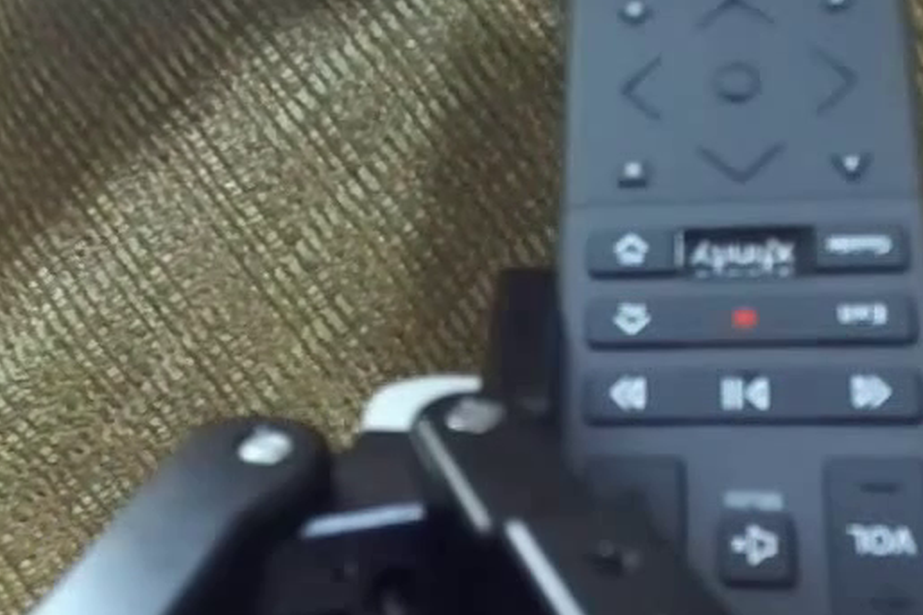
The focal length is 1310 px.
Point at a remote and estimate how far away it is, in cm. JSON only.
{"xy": [755, 323], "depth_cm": 14.5}
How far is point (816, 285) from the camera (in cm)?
14.6
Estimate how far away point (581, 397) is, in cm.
14.4
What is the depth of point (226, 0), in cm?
28.8
